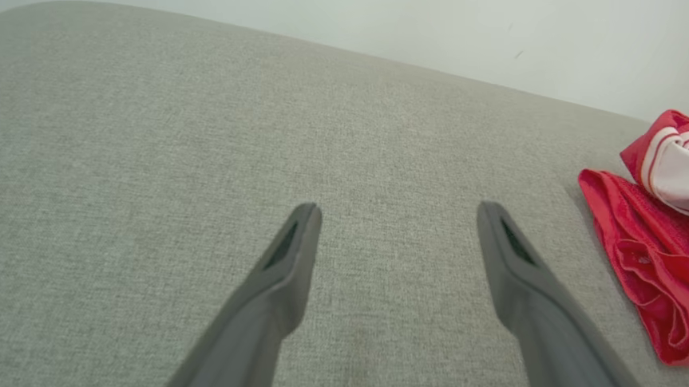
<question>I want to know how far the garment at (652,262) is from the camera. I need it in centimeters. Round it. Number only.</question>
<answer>20</answer>
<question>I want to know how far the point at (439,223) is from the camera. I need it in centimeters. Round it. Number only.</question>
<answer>23</answer>
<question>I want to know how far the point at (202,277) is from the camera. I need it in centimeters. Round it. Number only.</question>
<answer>18</answer>
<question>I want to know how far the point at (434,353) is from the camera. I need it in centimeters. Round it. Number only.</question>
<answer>17</answer>
